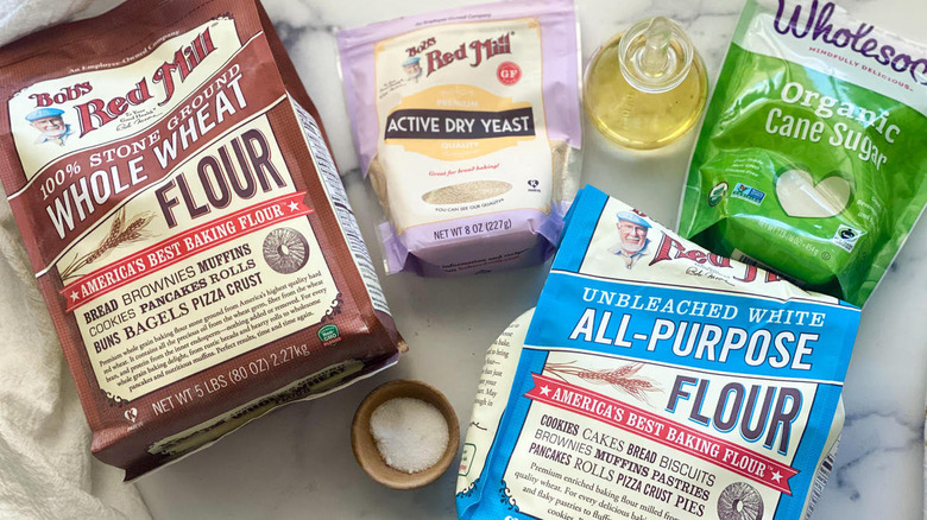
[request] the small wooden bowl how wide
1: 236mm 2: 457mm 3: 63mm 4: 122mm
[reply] 3: 63mm
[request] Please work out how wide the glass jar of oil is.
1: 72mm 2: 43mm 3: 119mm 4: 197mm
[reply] 1: 72mm
